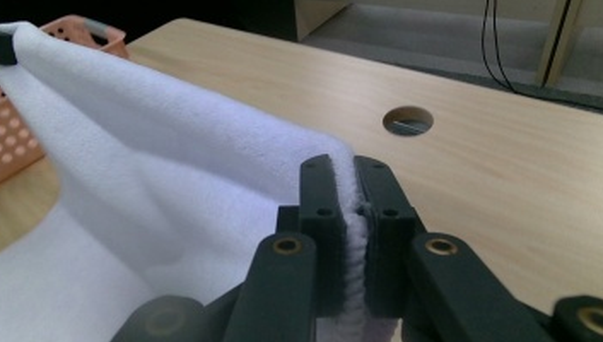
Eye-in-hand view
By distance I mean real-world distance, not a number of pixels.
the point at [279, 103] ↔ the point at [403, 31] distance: 157.7 cm.
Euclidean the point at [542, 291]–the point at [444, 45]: 162.0 cm.
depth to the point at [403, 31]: 179.7 cm.
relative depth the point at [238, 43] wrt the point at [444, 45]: -105.1 cm.
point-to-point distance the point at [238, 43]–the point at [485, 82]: 114.1 cm.
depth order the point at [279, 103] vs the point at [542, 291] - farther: The point at [279, 103].
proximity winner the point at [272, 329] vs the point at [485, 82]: The point at [272, 329].
